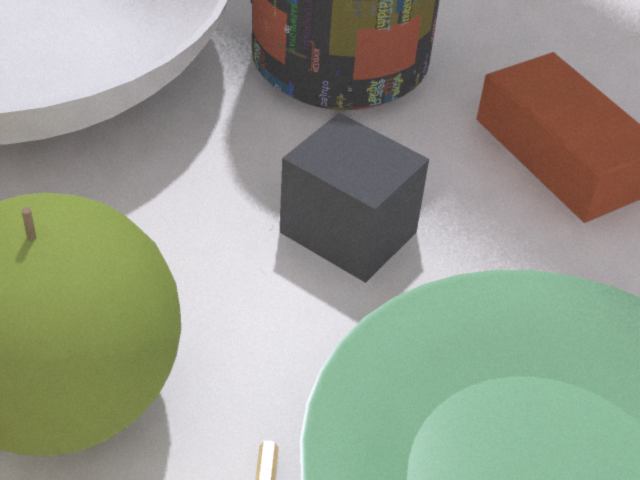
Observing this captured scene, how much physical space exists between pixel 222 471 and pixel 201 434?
0.015 meters

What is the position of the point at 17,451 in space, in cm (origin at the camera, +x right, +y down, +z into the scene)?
(-8.4, 5.9, 29.4)

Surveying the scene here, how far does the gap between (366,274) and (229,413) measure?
0.241 feet

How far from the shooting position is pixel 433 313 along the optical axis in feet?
1.135

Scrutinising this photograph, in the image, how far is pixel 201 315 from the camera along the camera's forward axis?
0.361m

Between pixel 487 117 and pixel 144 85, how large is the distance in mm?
143

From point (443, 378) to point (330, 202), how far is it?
0.072 meters

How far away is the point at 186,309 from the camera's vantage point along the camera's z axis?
36.3 cm

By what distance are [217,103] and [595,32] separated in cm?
18.5

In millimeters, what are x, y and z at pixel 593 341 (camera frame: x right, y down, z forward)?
(90, 34, 348)

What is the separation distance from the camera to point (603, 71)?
0.474 meters

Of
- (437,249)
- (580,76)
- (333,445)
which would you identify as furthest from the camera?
(580,76)

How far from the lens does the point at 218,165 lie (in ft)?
1.363

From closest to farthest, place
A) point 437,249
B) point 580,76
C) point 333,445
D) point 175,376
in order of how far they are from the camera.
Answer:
point 333,445
point 175,376
point 437,249
point 580,76

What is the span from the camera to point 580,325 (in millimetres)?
350

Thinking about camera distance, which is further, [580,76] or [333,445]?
[580,76]

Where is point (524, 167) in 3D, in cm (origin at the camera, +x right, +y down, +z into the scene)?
(8.2, -2.9, 42.5)

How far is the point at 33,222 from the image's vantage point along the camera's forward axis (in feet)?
0.920

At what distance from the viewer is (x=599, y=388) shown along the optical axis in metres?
0.342

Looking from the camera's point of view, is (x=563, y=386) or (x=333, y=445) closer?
(x=333, y=445)

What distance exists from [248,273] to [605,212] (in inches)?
5.52

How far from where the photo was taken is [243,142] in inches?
16.77
